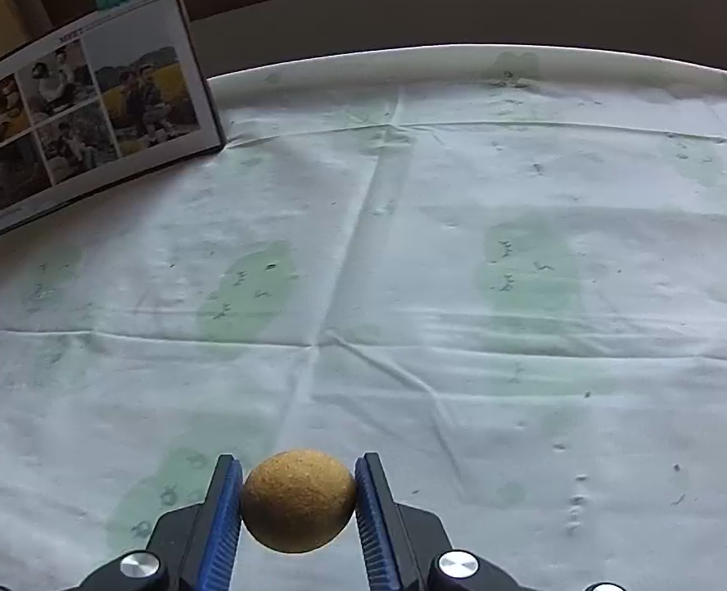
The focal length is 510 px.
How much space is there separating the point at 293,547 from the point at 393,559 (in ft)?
0.123

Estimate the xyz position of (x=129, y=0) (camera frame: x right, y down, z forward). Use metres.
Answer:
(-0.166, -0.228, 0.302)

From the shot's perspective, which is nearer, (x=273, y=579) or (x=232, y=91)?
(x=273, y=579)

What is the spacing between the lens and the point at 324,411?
17.0 centimetres

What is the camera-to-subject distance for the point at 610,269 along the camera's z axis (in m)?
0.197

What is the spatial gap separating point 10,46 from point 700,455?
0.971m

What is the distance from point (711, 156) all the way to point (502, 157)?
142 millimetres

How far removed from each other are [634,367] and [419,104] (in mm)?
251

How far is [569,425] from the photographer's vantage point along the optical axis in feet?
0.485

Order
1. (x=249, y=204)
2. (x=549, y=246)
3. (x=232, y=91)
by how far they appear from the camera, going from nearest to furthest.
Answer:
(x=549, y=246), (x=249, y=204), (x=232, y=91)

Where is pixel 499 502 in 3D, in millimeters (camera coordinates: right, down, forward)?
(41, 59, 133)

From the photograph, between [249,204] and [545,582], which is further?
[249,204]

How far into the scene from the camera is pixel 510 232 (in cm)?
22.4

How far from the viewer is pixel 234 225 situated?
0.887ft

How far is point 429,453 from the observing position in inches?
5.93

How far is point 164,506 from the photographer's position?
0.490 feet

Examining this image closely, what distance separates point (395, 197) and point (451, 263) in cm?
6.3

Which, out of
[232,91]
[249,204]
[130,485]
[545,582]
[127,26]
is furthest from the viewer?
[232,91]

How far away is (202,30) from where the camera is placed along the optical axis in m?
0.665

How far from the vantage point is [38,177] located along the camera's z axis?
344 millimetres

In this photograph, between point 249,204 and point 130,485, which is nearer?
point 130,485

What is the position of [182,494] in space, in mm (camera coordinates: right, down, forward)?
(-60, 67, 152)

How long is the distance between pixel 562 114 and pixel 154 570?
336 mm
